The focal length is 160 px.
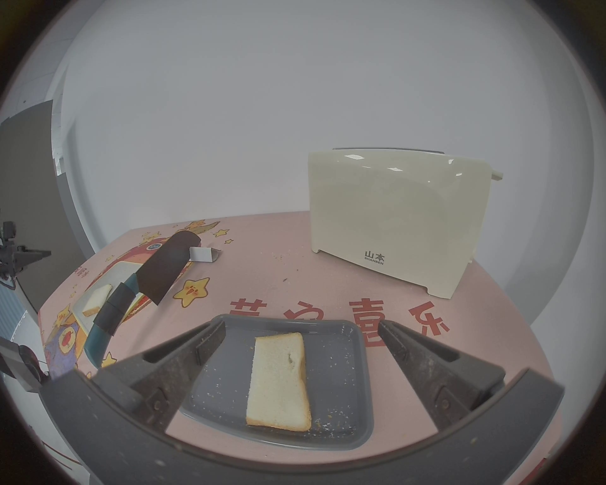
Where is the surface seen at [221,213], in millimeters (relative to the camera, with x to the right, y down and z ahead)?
(-264, -93, 500)

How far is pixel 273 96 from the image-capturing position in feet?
1.20

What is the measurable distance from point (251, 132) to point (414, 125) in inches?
17.88

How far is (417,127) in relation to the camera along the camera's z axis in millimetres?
339

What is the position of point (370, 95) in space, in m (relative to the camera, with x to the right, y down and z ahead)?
(0.182, -0.394, 0.332)

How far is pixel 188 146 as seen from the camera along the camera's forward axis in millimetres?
440

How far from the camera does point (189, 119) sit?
0.41 metres

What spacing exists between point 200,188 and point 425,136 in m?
0.70

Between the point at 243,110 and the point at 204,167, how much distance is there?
213mm

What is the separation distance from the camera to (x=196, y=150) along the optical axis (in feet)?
1.45

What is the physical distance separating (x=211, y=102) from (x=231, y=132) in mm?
140

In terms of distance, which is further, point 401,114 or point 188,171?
point 188,171

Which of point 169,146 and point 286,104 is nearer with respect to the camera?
point 286,104

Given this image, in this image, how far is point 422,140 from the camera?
348mm

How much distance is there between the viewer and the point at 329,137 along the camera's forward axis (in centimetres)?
38.9

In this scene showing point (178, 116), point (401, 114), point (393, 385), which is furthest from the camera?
point (178, 116)

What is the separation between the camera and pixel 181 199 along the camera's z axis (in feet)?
1.66

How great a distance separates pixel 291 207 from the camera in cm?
46.3

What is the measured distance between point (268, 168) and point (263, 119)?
0.474ft

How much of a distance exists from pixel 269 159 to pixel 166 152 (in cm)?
41.9

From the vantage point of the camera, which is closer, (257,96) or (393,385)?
(393,385)

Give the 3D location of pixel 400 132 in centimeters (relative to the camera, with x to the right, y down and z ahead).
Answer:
(26.1, -29.4, 35.4)

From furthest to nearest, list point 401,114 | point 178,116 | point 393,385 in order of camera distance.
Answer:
point 178,116
point 401,114
point 393,385
